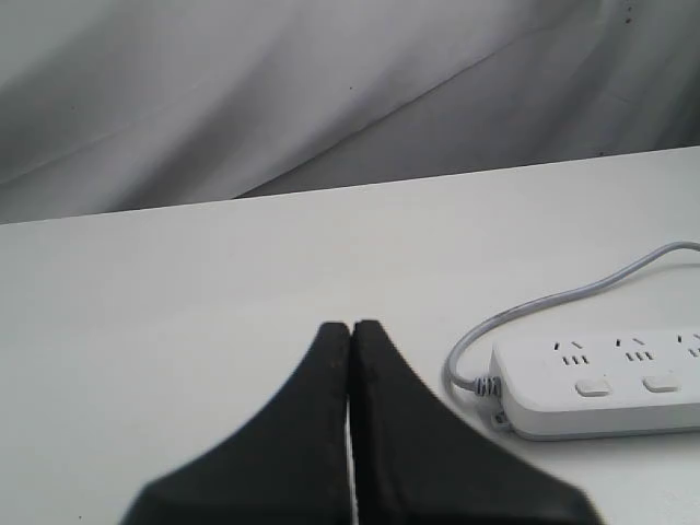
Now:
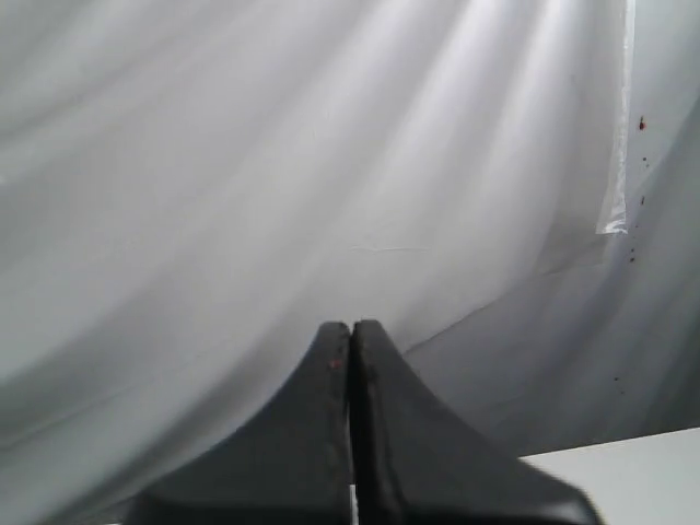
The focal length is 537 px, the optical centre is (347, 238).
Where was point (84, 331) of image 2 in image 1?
[56, 62]
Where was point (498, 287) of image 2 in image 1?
[489, 41]
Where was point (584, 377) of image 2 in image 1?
[571, 152]
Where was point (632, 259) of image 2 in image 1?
[628, 20]
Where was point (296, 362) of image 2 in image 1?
[280, 116]
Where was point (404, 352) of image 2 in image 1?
[390, 112]
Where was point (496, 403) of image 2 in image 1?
hidden
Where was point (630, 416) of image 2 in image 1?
hidden
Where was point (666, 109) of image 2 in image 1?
out of view
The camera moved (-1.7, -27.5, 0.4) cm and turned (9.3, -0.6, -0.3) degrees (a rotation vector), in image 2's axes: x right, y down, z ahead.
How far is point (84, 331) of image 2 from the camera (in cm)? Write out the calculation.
Same point in image 1: (56, 62)
Lens distortion: small
Without the rotation = (56, 62) rotated by (-9.3, 0.6, 0.3) degrees = (75, 154)
Shift in y = 154 - 331 = -177 px
Pixels from centre = 154 - 238 = -84 px
Depth = (focal length * move down - pixels from centre * move ahead) / shift = (537 * (-27.5) - (-84) * 0.4) / (-177) = (-14767.5 - (-33.6)) / (-177) = -14733.9 / (-177) = 83.2 cm
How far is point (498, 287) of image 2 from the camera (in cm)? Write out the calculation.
Same point in image 1: (489, 41)
Lens distortion: small
Without the rotation = (489, 41) rotated by (-9.3, 0.6, 0.3) degrees = (489, 135)
Shift in y = 135 - 287 = -152 px
Pixels from centre = 135 - 238 = -103 px
Depth = (focal length * move down - pixels from centre * move ahead) / shift = (537 * (-27.5) - (-103) * 0.4) / (-152) = (-14767.5 - (-41.2)) / (-152) = -14726.3 / (-152) = 96.9 cm
